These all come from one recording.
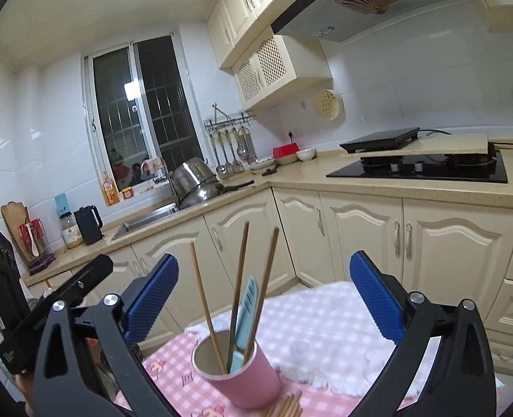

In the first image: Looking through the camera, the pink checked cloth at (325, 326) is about twelve inches away.
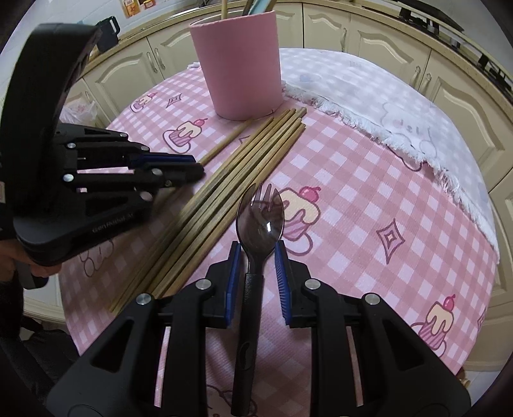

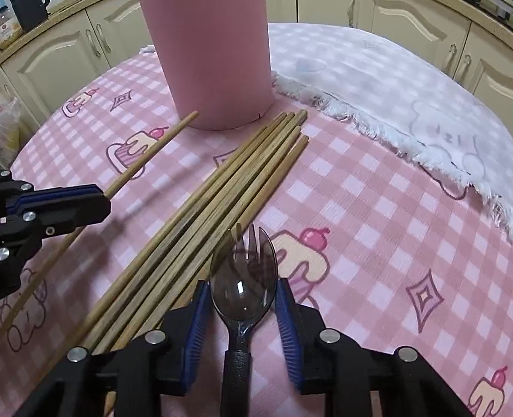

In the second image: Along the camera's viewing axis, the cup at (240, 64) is six inches out.
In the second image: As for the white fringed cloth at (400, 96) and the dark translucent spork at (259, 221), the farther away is the white fringed cloth.
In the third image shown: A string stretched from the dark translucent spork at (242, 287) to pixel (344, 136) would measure five inches.
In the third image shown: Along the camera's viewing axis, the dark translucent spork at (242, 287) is five inches out.
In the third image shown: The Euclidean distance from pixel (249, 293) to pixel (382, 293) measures three inches.
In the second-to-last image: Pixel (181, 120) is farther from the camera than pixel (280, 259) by four inches.
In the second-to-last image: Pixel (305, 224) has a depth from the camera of five inches.
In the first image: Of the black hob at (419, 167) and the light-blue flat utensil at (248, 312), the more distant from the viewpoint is the black hob.
